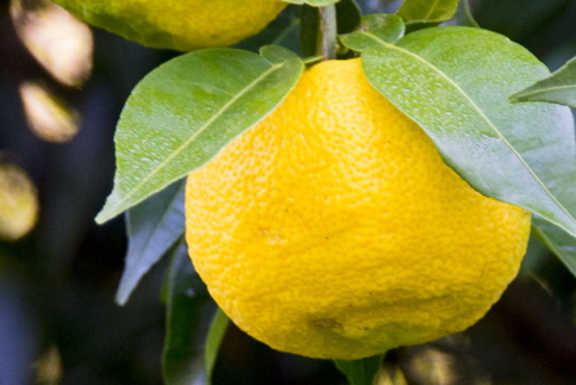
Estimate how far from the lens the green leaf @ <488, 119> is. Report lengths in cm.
I'd estimate 33.1 cm.
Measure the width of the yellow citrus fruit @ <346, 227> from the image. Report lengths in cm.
Just about 7.0 cm.
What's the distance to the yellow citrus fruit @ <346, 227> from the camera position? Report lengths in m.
0.349 m.
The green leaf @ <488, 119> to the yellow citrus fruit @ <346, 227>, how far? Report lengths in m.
roughly 0.038 m
